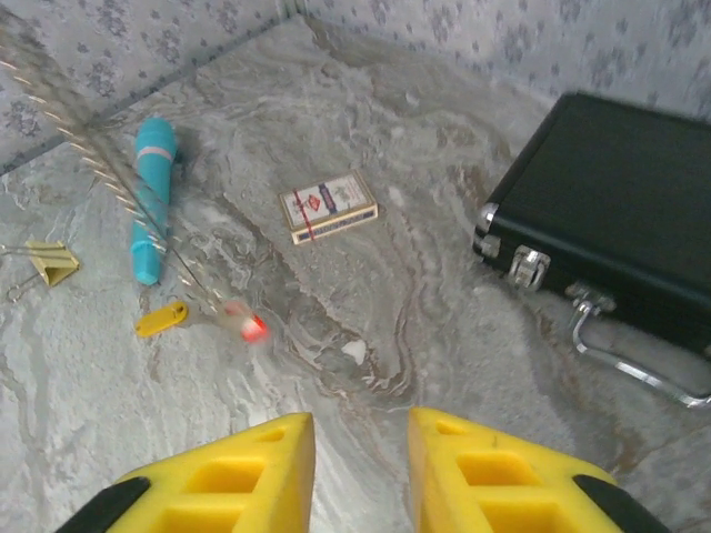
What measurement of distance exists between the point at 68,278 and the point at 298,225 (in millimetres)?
241

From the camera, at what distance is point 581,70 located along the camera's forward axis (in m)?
0.517

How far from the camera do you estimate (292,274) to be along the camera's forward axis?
40.4 centimetres

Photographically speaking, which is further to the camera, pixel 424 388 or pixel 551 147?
pixel 551 147

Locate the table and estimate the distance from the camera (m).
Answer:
[367, 279], 0.392 m

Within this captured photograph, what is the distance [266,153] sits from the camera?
522 millimetres

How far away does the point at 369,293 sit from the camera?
15.07 inches

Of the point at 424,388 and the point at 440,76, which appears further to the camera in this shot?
the point at 440,76

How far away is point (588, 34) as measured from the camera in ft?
1.602

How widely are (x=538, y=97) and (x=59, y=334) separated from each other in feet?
1.914

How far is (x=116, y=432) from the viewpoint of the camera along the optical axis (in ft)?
1.083

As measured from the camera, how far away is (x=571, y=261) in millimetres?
315

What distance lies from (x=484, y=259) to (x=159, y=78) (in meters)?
0.603

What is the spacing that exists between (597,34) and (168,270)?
529 mm

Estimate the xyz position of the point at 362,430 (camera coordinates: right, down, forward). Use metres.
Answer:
(0.004, 0.117, 0.311)

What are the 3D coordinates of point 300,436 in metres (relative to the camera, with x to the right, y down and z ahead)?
(-0.010, 0.031, 0.078)

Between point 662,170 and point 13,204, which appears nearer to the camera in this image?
point 662,170

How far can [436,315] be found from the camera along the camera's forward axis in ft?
1.186
